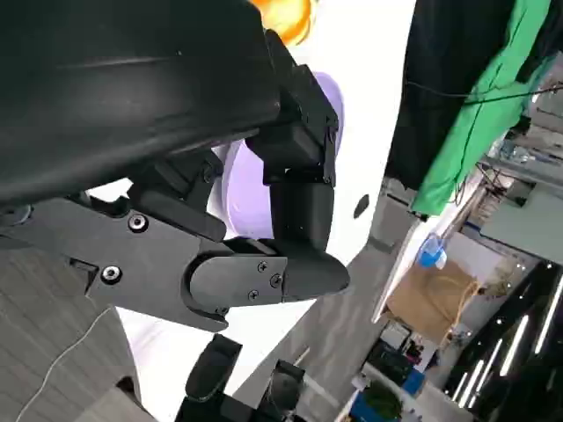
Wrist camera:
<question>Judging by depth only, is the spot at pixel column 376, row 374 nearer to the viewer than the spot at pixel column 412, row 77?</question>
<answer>no</answer>
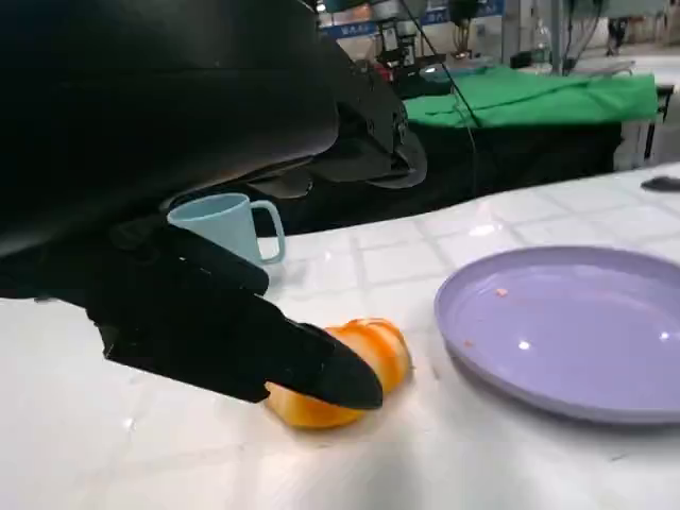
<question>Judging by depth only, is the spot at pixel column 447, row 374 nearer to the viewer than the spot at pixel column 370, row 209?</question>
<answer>yes</answer>
